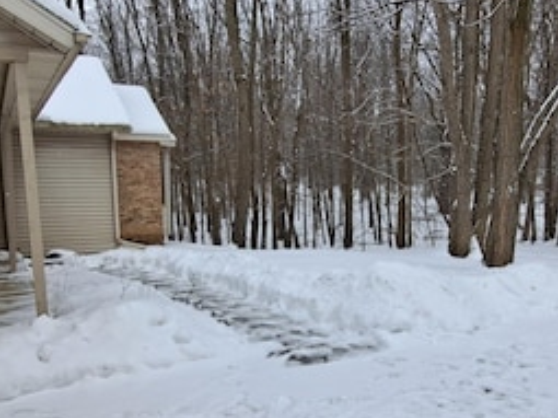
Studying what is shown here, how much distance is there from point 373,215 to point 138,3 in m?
11.5

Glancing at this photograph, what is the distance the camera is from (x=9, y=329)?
5.81 metres

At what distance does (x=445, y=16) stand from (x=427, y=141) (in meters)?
8.52

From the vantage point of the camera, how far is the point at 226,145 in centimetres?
2113

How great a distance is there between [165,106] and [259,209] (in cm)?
546

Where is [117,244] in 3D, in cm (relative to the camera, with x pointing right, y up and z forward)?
(-362, -84, 1430)

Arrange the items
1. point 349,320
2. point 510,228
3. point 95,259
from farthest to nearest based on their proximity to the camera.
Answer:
1. point 95,259
2. point 510,228
3. point 349,320

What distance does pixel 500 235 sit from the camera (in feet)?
30.4

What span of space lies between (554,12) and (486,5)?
357cm

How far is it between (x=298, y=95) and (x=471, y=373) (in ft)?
55.9

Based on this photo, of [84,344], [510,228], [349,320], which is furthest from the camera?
[510,228]

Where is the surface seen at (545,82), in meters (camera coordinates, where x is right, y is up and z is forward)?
(6.92, 3.25, 15.58)

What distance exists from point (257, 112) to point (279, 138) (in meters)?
1.04

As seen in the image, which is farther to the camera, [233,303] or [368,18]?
[368,18]

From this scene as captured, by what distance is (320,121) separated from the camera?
834 inches

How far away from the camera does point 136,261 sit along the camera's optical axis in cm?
1195

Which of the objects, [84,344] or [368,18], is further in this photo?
[368,18]

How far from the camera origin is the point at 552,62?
15380 millimetres

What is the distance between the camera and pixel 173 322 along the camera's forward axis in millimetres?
5939

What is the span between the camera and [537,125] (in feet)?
33.5

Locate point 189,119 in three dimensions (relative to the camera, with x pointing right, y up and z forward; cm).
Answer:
(-290, 293, 2121)

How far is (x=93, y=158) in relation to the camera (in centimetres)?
1415

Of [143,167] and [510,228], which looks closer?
[510,228]
